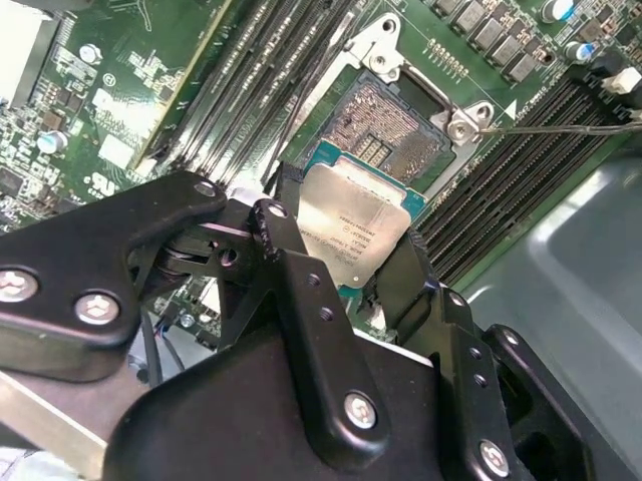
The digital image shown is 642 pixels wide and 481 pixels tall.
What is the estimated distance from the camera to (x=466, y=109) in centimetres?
17.5

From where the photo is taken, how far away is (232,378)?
66 millimetres

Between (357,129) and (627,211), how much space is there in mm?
122

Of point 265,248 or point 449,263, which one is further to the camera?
point 449,263

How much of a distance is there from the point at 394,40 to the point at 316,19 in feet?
0.108

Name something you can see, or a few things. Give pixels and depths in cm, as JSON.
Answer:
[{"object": "open socket", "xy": [389, 115], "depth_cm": 17.5}, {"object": "cpu", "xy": [354, 223], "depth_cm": 14.7}]

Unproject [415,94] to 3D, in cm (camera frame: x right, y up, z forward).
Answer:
(4.2, 6.2, 17.2)

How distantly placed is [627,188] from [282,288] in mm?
175

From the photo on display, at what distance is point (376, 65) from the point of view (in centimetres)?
16.5

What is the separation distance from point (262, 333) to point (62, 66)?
0.162m

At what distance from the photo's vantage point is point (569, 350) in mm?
152

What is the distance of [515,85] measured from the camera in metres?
0.171

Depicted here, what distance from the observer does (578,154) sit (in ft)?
0.601

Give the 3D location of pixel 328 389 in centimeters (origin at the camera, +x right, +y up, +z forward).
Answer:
(0.1, -2.4, 6.4)

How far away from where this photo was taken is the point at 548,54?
166 millimetres

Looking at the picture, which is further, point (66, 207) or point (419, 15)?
point (66, 207)

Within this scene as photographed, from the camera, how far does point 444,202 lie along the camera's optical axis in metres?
0.195

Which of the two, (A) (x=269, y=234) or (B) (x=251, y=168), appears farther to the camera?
(B) (x=251, y=168)
